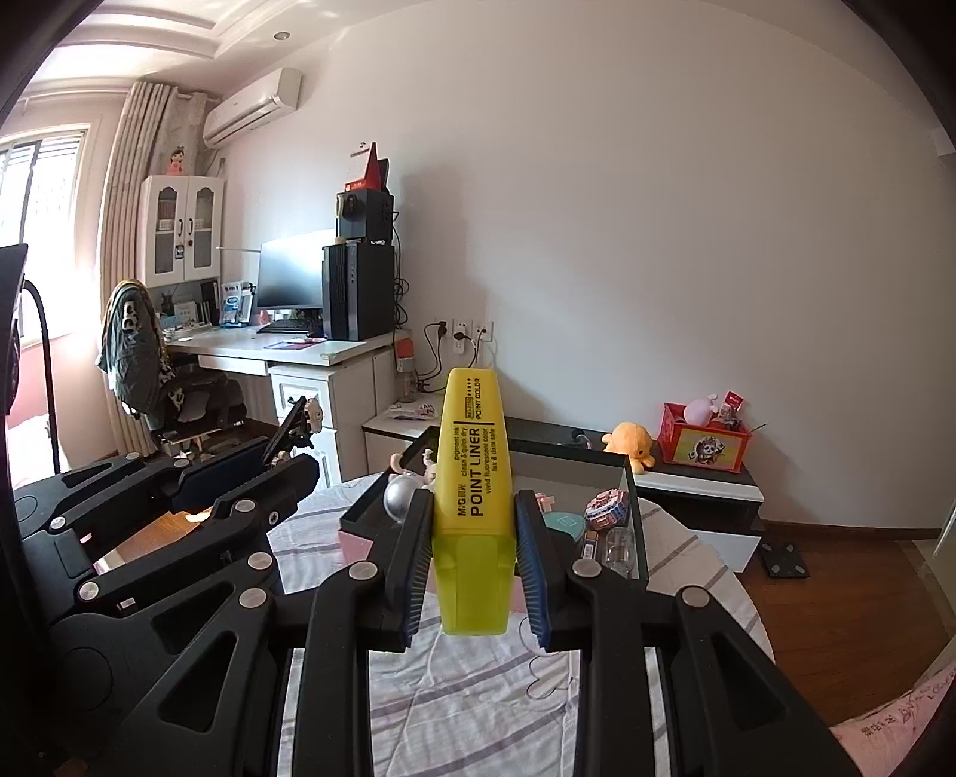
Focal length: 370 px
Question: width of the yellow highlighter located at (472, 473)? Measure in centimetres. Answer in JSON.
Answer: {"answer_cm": 2.2}

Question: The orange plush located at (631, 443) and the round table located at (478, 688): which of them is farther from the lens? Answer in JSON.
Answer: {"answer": "orange plush"}

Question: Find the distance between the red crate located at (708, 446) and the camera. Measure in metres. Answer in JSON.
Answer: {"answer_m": 1.114}

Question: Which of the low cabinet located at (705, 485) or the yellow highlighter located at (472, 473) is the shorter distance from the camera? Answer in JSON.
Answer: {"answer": "yellow highlighter"}

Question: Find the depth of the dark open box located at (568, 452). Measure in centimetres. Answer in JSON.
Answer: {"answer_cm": 47.8}

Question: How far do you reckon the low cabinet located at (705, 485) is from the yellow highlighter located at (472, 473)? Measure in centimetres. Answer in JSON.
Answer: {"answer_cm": 124.4}

